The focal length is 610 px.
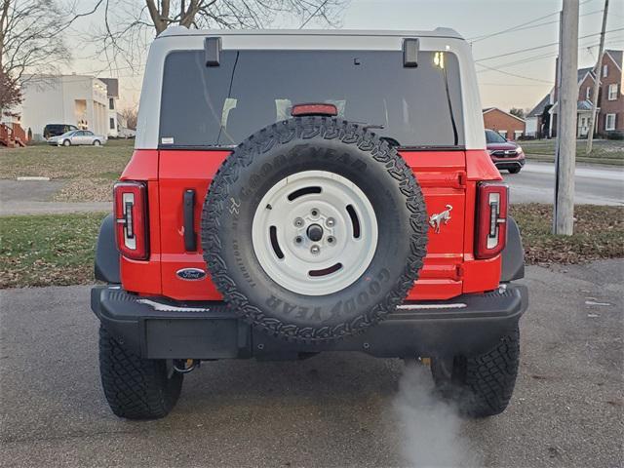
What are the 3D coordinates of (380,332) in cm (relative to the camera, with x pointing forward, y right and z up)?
(282, 32, -46)

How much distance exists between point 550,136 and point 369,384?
66.4m

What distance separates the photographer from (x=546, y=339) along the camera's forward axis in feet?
15.8

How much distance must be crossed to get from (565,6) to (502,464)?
7299 millimetres

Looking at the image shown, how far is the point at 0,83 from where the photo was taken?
39.4m

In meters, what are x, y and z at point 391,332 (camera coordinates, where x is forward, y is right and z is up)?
(2.83, 0.37, -0.46)

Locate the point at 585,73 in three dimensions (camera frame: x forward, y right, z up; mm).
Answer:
(61812, 27653, 16217)

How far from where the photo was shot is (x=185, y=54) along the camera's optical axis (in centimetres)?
310

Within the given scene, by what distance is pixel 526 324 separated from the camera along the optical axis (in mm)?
5215

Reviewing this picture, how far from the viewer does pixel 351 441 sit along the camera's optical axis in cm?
317

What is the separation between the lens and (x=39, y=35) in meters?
43.1

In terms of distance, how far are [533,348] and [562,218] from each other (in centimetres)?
469

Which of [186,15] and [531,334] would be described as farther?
[186,15]

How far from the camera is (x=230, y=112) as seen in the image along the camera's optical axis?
3.11 meters

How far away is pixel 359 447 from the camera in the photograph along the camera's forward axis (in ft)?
10.2

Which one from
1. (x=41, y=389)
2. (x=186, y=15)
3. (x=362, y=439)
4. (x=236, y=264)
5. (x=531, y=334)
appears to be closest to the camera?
(x=236, y=264)

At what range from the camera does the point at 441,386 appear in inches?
147

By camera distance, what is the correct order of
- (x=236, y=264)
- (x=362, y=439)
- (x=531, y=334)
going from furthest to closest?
1. (x=531, y=334)
2. (x=362, y=439)
3. (x=236, y=264)

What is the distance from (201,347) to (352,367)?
165cm

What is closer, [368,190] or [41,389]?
[368,190]

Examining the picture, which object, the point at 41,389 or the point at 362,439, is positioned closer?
the point at 362,439

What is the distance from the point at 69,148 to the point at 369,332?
35.2 meters

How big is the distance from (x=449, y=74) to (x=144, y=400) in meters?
2.34
